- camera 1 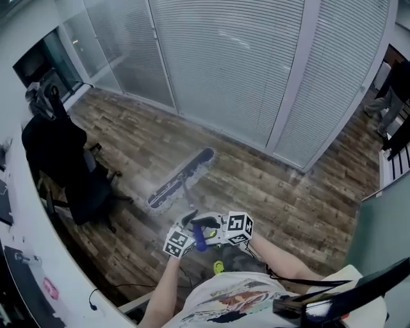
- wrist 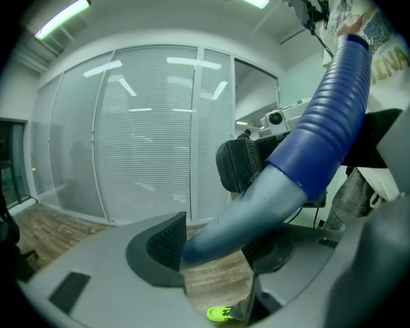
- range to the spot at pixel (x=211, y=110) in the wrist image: 1.088 meters
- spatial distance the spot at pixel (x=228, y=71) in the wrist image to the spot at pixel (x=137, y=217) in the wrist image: 2.268 meters
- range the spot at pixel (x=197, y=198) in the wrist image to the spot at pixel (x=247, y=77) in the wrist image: 3.969 meters
